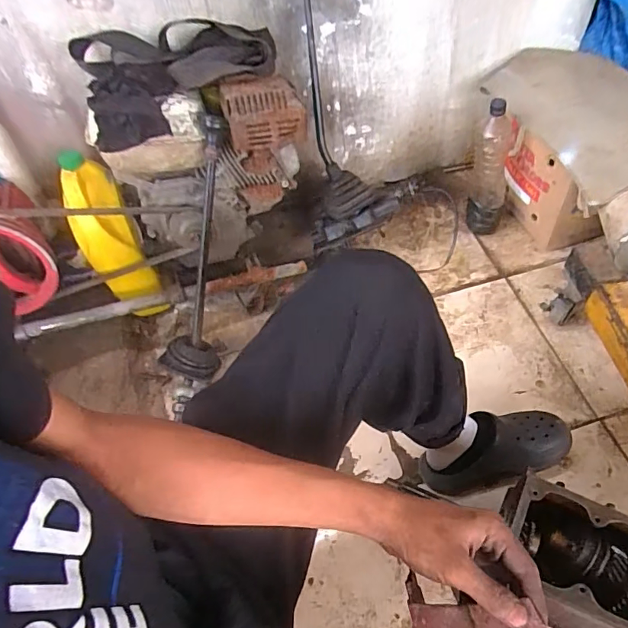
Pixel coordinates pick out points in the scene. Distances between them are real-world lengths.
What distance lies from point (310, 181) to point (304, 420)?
89.1cm

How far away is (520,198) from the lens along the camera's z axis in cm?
114.9

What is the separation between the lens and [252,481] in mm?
366

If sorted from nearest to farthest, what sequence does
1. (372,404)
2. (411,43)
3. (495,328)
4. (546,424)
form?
(372,404), (546,424), (495,328), (411,43)

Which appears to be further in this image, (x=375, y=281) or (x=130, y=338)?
(x=130, y=338)

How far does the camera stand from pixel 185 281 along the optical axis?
1.087m

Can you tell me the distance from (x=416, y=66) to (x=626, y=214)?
1.914ft

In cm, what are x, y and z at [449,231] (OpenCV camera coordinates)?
(35.4, -19.8, 120.3)

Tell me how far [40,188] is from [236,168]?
0.438 metres

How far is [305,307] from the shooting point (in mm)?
470

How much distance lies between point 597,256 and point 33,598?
997 millimetres

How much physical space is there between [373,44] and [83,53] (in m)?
0.551

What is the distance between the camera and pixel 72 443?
351mm

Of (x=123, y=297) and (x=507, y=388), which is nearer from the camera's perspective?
(x=507, y=388)

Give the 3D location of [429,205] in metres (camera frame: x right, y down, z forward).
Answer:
(0.313, -0.269, 1.253)

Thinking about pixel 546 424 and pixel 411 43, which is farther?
pixel 411 43

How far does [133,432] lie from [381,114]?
1059 millimetres

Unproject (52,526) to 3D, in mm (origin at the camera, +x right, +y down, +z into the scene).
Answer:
(-137, 117, 266)

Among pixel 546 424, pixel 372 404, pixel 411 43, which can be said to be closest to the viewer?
pixel 372 404

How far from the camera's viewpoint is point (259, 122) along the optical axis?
2.934ft

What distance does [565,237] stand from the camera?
1.110m

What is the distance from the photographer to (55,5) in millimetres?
959

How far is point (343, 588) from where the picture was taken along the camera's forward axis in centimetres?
71.1
